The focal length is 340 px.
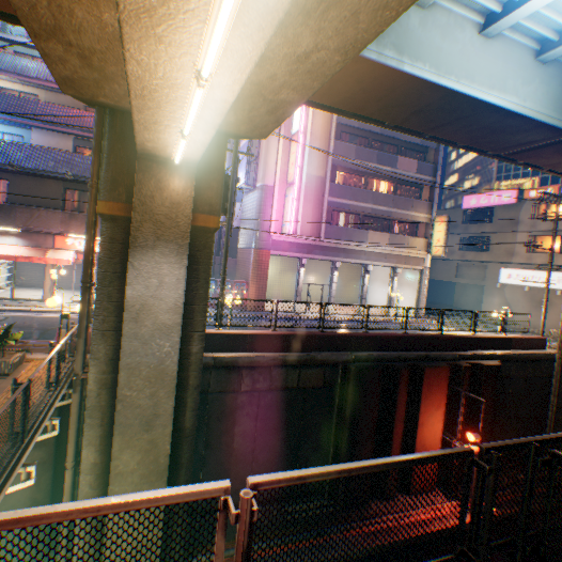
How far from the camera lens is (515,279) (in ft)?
105

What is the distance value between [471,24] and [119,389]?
11.9 meters

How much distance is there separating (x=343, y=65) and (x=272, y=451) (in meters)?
13.7

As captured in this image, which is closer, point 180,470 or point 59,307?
point 180,470

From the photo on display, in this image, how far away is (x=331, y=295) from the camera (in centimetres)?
2669

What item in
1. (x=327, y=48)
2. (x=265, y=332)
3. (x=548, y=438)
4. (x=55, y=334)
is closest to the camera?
(x=548, y=438)

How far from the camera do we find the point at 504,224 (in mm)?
33414

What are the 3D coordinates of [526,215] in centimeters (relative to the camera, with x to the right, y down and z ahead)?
(2281, -615, 3155)

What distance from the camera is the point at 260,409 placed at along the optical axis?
13779mm

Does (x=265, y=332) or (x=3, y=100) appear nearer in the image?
(x=265, y=332)

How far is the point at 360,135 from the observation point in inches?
1080

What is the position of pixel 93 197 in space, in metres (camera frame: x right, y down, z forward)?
(-5.08, -2.28, 9.20)

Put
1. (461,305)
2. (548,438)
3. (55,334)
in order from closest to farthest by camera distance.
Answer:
(548,438)
(55,334)
(461,305)

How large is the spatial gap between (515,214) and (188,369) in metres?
34.8

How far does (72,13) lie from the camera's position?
172 inches

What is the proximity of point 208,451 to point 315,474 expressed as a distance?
11802mm

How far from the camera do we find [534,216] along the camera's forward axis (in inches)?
1236

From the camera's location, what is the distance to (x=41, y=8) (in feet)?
14.2

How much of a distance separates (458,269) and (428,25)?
36.5m

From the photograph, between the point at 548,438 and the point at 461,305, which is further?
the point at 461,305

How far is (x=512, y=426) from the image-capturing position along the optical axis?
1934 cm

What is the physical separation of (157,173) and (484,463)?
902 centimetres

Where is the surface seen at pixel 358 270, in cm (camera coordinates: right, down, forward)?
(816, -112, 3602)
